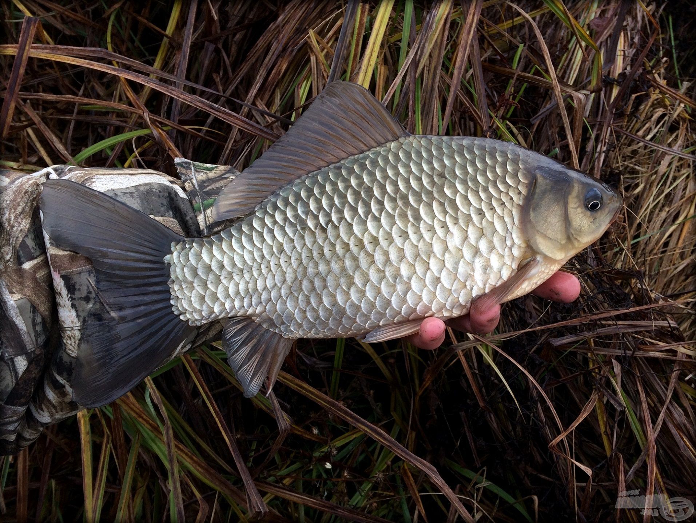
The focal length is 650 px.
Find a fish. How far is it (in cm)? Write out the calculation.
Position in the image: (324, 244)
Endpoints: (95, 290), (608, 186)
Apparent size = sqrt((608 - 95)^2 + (290 - 186)^2) = 523 px
Physical size: about 25.5 cm
Depth = focal length * physical size / apparent size = 650 * 25.5 / 523 = 31.7 cm
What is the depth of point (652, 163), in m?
0.47
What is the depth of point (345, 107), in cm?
32.0
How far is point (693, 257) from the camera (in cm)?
45.8
